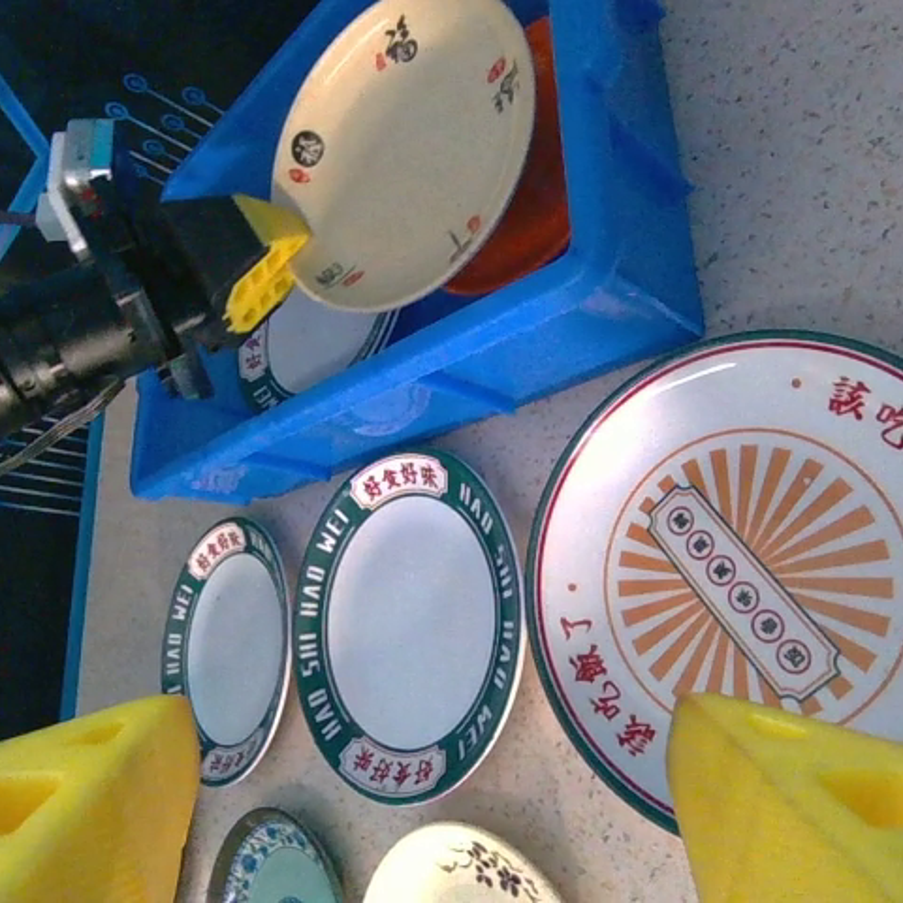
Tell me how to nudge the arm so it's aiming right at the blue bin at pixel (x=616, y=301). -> right: 0.065 m; up: 0.009 m
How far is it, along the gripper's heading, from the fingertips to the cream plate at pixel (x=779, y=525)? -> 0.154 m
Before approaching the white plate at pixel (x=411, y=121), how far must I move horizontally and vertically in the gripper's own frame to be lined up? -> left: 0.007 m; up: 0.062 m
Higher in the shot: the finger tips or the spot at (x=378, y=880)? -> the finger tips
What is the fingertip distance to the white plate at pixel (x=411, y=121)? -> 0.318 m
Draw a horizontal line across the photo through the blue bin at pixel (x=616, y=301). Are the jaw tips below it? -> yes
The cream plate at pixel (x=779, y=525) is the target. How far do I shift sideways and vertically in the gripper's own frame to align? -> right: 0.125 m; down: 0.063 m
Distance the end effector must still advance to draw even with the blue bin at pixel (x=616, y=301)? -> 0.183 m
